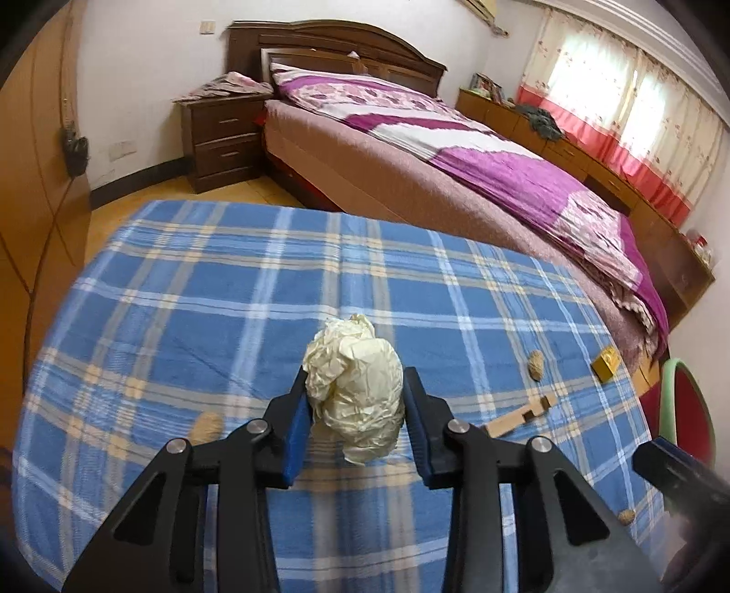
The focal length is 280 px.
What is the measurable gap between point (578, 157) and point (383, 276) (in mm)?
3024

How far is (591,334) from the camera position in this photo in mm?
242

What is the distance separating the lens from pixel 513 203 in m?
0.651

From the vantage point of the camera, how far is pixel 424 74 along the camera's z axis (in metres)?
1.931

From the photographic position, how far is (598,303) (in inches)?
19.79

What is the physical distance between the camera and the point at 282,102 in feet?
3.780

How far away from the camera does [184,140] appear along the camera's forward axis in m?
1.140

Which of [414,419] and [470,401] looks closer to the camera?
[414,419]

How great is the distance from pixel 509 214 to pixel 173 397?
789 mm

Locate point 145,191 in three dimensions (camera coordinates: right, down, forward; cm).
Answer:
(-127.5, -64.9, 119.3)

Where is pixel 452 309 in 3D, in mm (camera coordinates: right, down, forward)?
(72, 6, 215)

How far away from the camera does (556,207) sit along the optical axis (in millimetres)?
608

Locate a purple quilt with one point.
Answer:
(456, 137)

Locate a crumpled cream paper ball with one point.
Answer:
(356, 388)

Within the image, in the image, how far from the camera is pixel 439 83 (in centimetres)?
210.4

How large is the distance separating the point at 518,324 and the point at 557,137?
3.012m

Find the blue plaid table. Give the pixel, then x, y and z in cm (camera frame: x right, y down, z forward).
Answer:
[228,283], at (-9.5, -1.3, 18.3)

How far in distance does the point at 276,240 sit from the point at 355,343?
15.8 cm

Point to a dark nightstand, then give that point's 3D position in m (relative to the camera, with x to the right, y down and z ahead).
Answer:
[224,137], at (-0.705, -0.840, 1.128)

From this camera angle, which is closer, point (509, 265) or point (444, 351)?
point (444, 351)

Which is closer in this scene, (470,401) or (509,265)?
(470,401)
